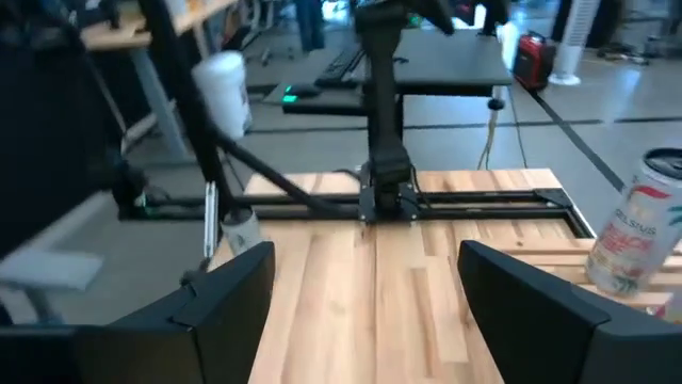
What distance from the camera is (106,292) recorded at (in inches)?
68.22

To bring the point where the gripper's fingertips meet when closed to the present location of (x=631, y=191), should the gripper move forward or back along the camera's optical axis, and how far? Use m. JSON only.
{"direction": "forward", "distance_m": 0.213}

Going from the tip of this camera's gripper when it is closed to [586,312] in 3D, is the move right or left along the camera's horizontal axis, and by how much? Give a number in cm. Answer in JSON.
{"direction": "right", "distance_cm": 3.4}

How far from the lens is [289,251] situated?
705mm

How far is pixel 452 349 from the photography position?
0.514m

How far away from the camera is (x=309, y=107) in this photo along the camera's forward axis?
1.145 meters

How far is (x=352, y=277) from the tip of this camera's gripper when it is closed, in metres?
0.545

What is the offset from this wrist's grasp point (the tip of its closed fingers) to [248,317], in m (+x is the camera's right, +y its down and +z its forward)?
(-0.032, 0.011, -0.027)

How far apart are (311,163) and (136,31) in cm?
135.6

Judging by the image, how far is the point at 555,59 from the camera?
10.554 ft

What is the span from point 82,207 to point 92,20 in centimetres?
119.8

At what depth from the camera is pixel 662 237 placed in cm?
31.5

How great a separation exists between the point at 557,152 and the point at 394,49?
2.290m

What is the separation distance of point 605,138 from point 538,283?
121.32 inches

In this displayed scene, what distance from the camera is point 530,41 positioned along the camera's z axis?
124.99 inches

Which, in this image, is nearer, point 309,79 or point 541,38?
point 309,79

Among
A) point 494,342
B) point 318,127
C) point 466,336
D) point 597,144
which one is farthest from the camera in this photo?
point 318,127

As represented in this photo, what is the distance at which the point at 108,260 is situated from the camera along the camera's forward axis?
75.63 inches

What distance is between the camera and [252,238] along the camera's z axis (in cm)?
57.3

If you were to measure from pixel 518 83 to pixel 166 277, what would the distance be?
3468 millimetres

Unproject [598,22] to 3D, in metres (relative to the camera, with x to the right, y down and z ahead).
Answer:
(2.878, -1.892, 3.756)

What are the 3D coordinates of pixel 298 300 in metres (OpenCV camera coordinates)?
(-0.069, 0.187, 0.609)

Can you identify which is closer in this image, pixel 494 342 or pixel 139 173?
pixel 494 342

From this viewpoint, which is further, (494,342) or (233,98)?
(233,98)

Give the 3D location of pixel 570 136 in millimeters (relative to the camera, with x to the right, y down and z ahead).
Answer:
(1730, -433, 2531)

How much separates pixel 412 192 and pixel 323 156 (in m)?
1.869

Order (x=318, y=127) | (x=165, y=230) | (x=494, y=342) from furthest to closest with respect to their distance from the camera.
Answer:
(x=318, y=127), (x=165, y=230), (x=494, y=342)
